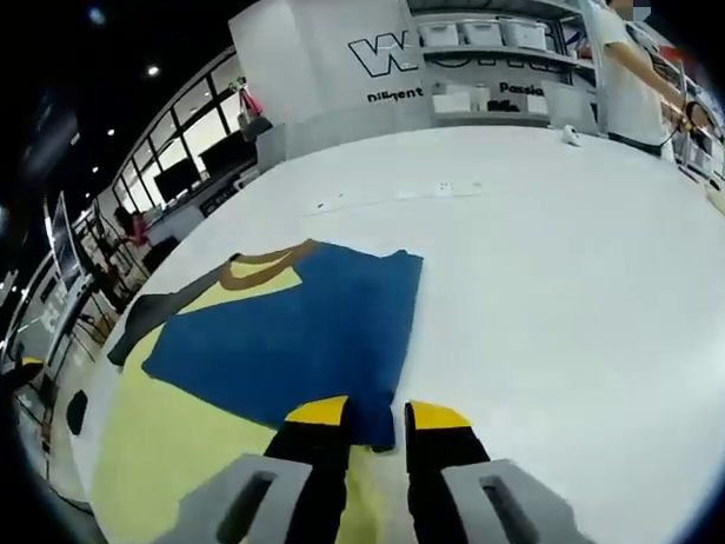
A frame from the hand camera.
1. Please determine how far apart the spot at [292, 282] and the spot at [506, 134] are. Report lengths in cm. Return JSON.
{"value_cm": 67.9}
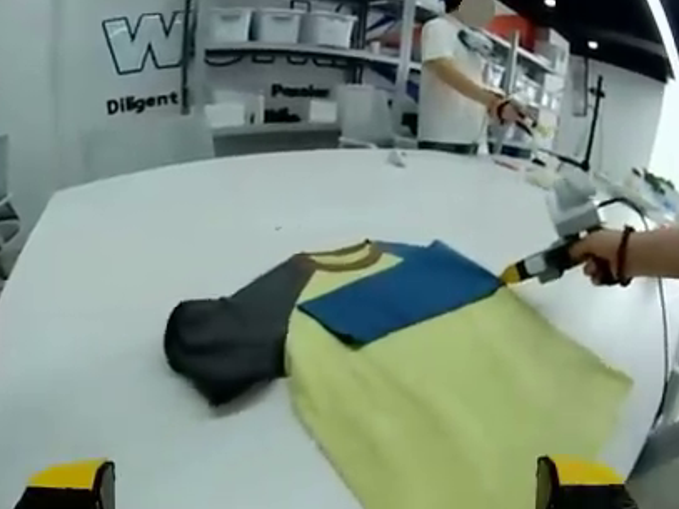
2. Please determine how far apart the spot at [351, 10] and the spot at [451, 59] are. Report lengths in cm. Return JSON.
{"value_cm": 191.2}
